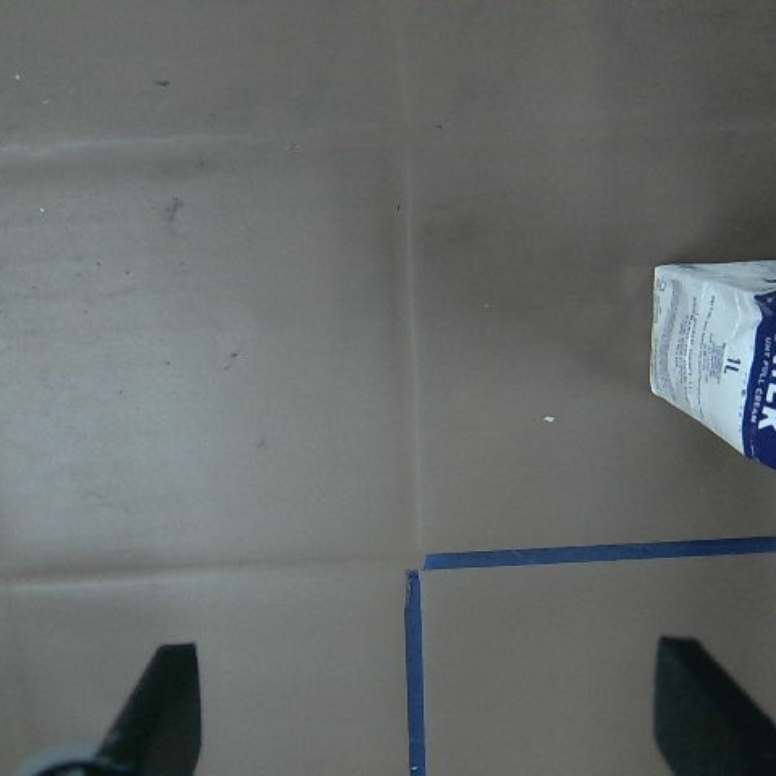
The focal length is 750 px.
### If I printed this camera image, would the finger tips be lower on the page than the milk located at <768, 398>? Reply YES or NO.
YES

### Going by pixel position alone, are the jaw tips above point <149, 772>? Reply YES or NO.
YES

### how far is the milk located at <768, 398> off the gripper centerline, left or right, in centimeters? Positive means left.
-14.5

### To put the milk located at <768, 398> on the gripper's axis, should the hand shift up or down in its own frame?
up

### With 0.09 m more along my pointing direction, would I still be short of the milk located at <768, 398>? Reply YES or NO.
YES

